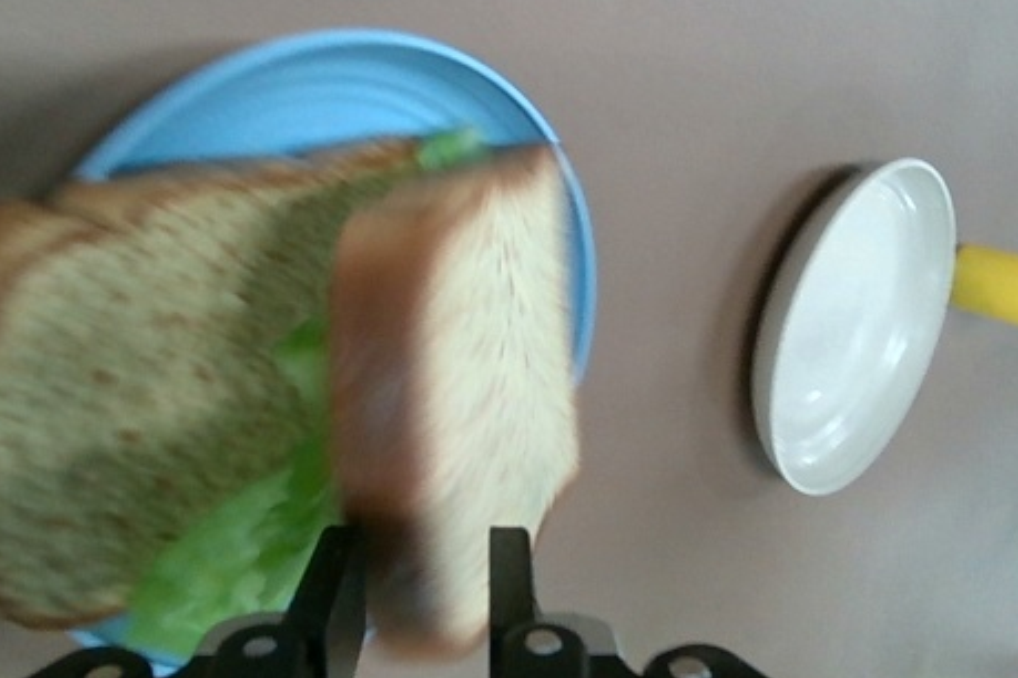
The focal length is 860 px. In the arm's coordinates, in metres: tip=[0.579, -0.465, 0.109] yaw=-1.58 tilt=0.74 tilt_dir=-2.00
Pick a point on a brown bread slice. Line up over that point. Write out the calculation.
Brown bread slice: pixel (120, 399)
Where the gripper would land: (425, 575)
Gap right in the picture ≈ -0.030 m
Gap up in the picture ≈ 0.020 m
Picture right, in the arm's axes = (cos(yaw), sin(yaw)) = (cos(-1.58), sin(-1.58)) = (-0.009, -1.000)
Picture up, in the arm's axes = (-sin(yaw), cos(yaw)) = (1.000, -0.009)
Move = gap right × picture right + gap up × picture up = -0.030 × (-0.009, -1.000) + 0.020 × (1.000, -0.009) = (0.020, 0.030) m
Goal = tip + move = (0.579, -0.465) + (0.020, 0.030) = (0.599, -0.435) m
Distance to move = √(0.020² + 0.030²) = 0.036 m
Lined up to begin with (within 0.02 m)? 0.036 ≥ 0.02, so no
